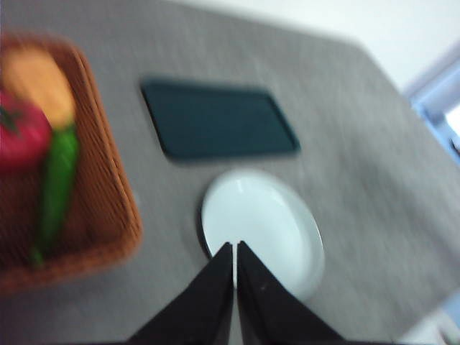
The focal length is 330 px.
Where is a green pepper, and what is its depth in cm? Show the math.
Pixel: (62, 154)
Endpoints: (46, 253), (66, 128)
Span in the image = sqrt((66 - 46)^2 + (253 - 128)^2) = 127 px
True span: about 13.0 cm
Distance = focal length * true span / span in the image = 330 * 13.0 / 127 = 33.8 cm
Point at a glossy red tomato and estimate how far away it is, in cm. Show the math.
Pixel: (24, 126)
Endpoints: (25, 103), (25, 169)
Span in the image = 169 - 103 = 66 px
True span: about 6.3 cm
Distance = focal length * true span / span in the image = 330 * 6.3 / 66 = 31.5 cm
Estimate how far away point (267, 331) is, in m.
0.070
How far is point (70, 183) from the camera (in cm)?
33.0
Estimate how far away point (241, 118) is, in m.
0.567
